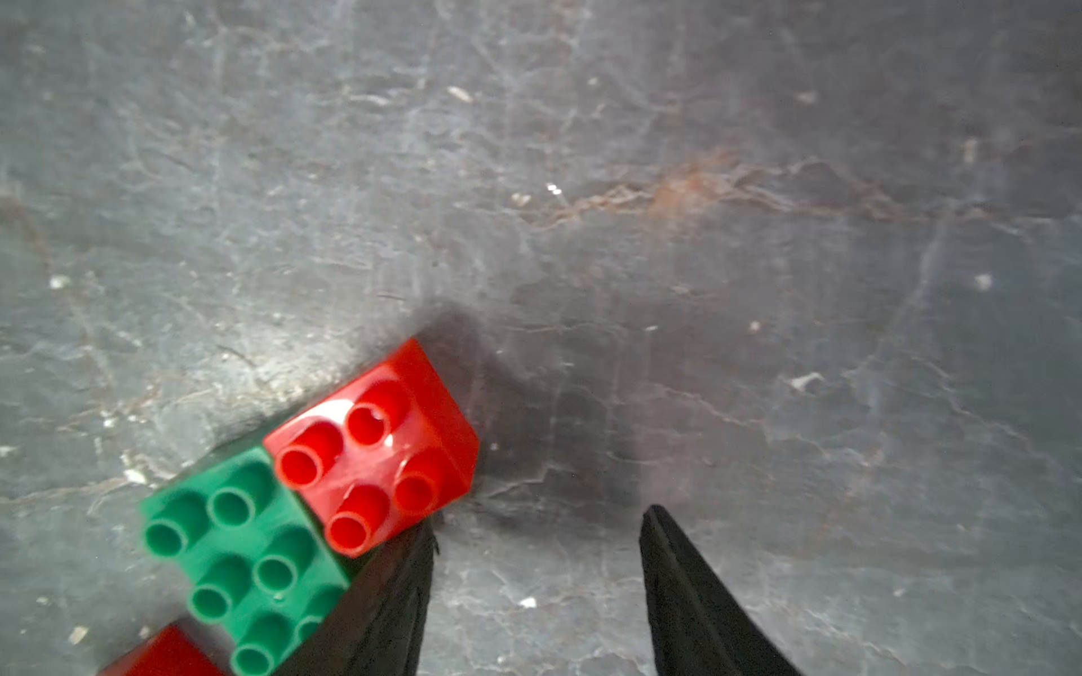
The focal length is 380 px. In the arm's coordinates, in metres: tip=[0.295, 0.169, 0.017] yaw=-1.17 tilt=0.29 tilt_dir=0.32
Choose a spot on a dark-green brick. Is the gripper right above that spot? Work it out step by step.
Dark-green brick: pixel (246, 538)
Going straight down, the gripper lands at: (534, 520)
Offset right in the image ≈ -0.062 m
Offset up in the image ≈ 0.009 m (measured parallel to the ground, though from here the point appears below the landing spot)
Image right, in the arm's axes = (cos(yaw), sin(yaw)) = (cos(-1.17), sin(-1.17)) = (0.390, -0.921)
Image up, in the arm's axes = (-sin(yaw), cos(yaw)) = (0.921, 0.390)
Move = offset right × image right + offset up × image up = -0.062 × (0.390, -0.921) + 0.009 × (0.921, 0.390) = (-0.016, 0.061) m
Target = tip + move = (0.295, 0.169) + (-0.016, 0.061) = (0.279, 0.230) m
Distance to move = √((-0.016)² + 0.061²) = 0.063 m
Lined up (within 0.02 m)? 0.063 ≥ 0.02, so no
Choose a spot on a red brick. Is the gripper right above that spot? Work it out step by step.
Red brick: pixel (375, 451)
Going straight down, the gripper lands at: (534, 520)
Offset right in the image ≈ -0.033 m
Offset up in the image ≈ 0.029 m
Image right, in the arm's axes = (cos(yaw), sin(yaw)) = (cos(-1.17), sin(-1.17)) = (0.390, -0.921)
Image up, in the arm's axes = (-sin(yaw), cos(yaw)) = (0.921, 0.390)
Move = offset right × image right + offset up × image up = -0.033 × (0.390, -0.921) + 0.029 × (0.921, 0.390) = (0.014, 0.042) m
Target = tip + move = (0.295, 0.169) + (0.014, 0.042) = (0.309, 0.211) m
Distance to move = √(0.014² + 0.042²) = 0.044 m
Lined up (within 0.02 m)? 0.044 ≥ 0.02, so no
